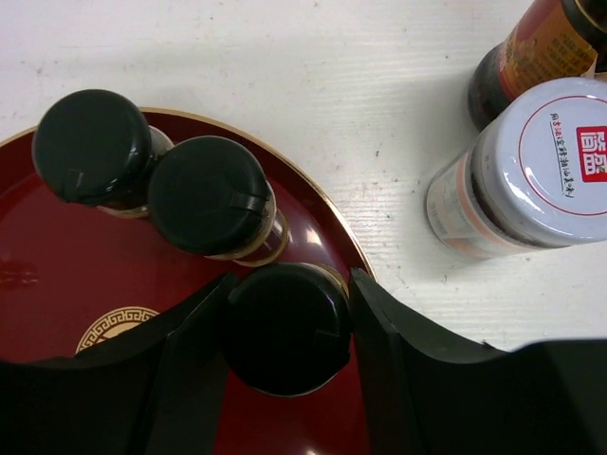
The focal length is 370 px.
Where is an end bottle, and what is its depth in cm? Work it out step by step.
Location: (284, 327)
Edge pixels: (286, 263), (286, 396)
Size in the image = 396 - 263 = 133 px
Real size: about 4.0 cm
Distance = focal length * real size / size in the image = 370 * 4.0 / 133 = 11.1 cm
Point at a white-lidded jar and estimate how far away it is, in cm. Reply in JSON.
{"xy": [545, 161], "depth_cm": 13.2}
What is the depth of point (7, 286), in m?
0.229
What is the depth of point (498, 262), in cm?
22.0
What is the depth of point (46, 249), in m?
0.231
